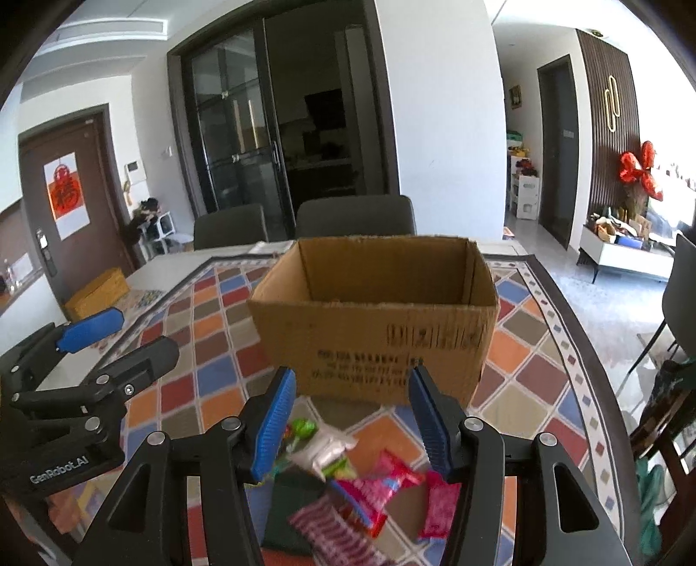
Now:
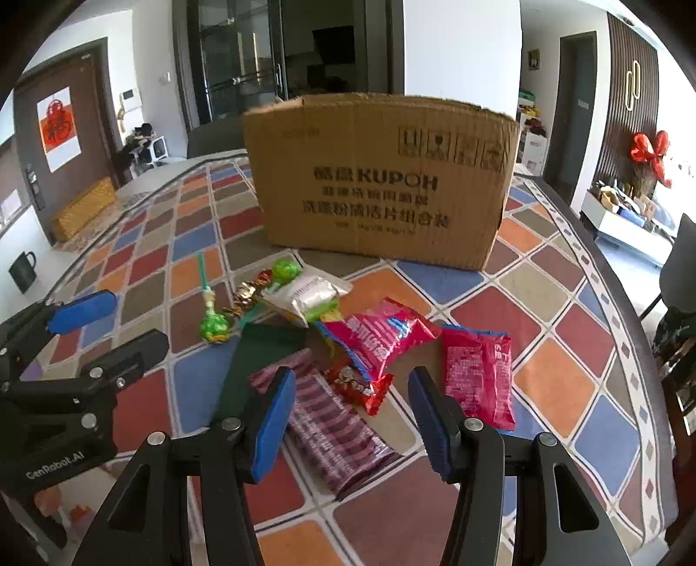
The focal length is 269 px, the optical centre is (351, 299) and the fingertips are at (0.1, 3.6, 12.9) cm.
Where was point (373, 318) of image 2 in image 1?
[373, 480]
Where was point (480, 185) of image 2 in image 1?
[461, 360]
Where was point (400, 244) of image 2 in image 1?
[396, 397]
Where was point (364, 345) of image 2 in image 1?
[366, 499]
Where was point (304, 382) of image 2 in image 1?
[326, 520]
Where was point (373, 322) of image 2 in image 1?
[372, 483]
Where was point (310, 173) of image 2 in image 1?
[314, 353]
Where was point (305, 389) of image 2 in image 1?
[327, 524]
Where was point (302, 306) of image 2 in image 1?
[320, 466]
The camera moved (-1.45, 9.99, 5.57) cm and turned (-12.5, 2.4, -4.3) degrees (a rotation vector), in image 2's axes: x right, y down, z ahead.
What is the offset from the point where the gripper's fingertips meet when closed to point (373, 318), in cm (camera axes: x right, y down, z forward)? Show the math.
In image 1: (373, 480)
Lens distortion: too large to triangulate
Depth by eye ~ 17.0 cm
Right of the camera = (x - centre x) * depth / focal length = (373 - 351) * 17.0 / 269 = 1.4 cm
Down from the camera = (y - centre y) * depth / focal length = (318 - 299) * 17.0 / 269 = 1.2 cm
Offset = (right, down, depth) - fingertips = (1.4, 1.2, 17.0) - (0.1, 3.6, 12.9) = (1.3, -2.4, 4.1) cm
Between the fingers? no
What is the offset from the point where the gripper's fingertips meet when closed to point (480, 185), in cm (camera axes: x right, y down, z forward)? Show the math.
In image 1: (461, 360)
Lens distortion: too large to triangulate
Depth by eye ~ 17.9 cm
Right of the camera ~ 10.1 cm
Down from the camera ~ -9.0 cm
Offset = (right, down, depth) - fingertips = (10.1, -9.0, 17.9) - (0.1, 3.6, 12.9) = (10.0, -12.6, 5.0) cm
Between the fingers? no
